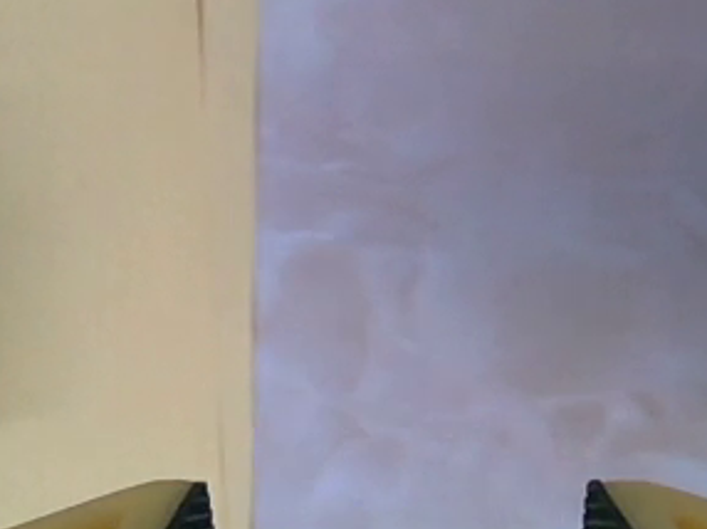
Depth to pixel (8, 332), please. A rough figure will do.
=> 211 mm
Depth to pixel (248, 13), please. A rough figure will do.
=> 185 mm
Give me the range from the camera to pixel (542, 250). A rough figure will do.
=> 159 mm
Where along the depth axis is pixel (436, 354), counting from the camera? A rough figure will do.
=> 168 mm
